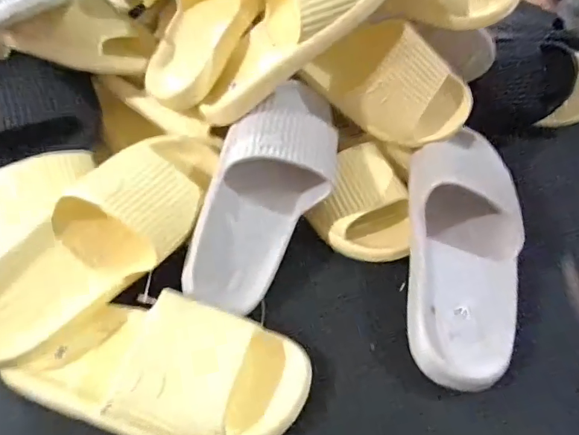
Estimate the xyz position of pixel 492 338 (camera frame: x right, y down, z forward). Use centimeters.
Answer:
(18.1, 10.7, 38.3)

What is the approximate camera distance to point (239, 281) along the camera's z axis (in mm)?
415

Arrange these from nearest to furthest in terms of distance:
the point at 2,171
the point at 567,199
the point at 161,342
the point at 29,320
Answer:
the point at 161,342
the point at 29,320
the point at 2,171
the point at 567,199

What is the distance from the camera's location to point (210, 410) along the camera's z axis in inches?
12.80

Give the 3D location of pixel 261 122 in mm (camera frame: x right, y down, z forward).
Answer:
(-27, -92, 418)

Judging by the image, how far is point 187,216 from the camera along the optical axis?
0.40 metres

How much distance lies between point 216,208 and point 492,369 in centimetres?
28.0

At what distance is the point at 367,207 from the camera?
1.536 ft

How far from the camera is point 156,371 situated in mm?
326

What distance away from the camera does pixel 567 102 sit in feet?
1.90

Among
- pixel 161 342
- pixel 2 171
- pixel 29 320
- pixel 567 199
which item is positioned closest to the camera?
pixel 161 342

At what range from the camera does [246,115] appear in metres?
0.43

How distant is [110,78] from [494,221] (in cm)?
44.6

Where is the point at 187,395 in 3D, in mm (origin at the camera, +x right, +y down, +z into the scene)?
(-75, 130, 325)

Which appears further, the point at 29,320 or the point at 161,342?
the point at 29,320

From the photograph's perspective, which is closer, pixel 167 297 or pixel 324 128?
pixel 167 297

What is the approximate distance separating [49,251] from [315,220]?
0.26 meters

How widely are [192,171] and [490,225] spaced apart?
11.97 inches

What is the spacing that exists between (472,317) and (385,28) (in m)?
0.29

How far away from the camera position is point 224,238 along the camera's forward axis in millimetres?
413

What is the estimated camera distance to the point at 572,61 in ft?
1.81

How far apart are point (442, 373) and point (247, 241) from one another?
20.8 centimetres

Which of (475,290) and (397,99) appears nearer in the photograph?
(475,290)
